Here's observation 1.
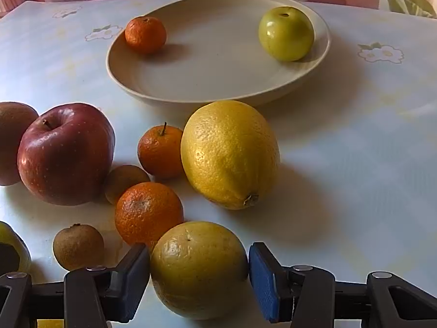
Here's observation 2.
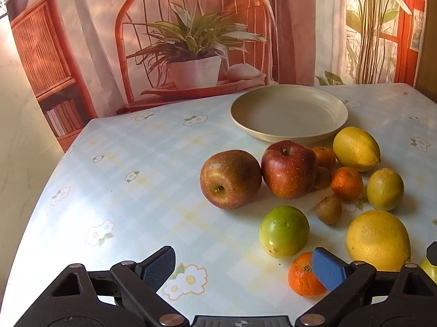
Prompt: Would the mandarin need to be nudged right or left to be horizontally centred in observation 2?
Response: Left

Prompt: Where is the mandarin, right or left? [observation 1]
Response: Left

